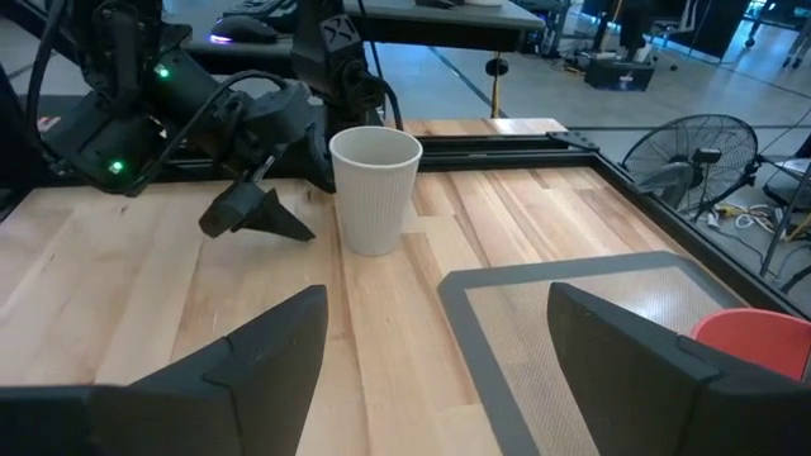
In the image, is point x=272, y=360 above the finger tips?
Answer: no
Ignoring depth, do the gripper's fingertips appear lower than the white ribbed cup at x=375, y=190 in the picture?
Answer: yes
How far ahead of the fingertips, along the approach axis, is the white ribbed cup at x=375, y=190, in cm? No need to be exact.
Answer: 25 cm
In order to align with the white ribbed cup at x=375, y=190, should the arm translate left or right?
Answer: left
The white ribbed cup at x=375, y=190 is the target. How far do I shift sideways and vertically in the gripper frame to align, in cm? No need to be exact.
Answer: left by 3 cm, down by 4 cm
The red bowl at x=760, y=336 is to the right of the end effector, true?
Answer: yes
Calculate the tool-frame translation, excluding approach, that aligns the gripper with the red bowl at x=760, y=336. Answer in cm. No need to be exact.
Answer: right by 25 cm, down by 12 cm
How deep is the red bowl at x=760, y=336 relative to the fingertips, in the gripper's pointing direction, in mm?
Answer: 150 mm
